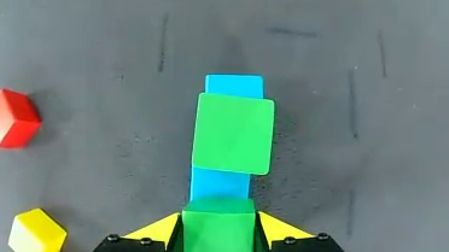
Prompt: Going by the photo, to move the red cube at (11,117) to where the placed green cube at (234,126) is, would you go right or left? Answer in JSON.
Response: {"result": "right"}

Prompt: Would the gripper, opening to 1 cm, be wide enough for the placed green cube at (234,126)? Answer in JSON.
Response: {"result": false}

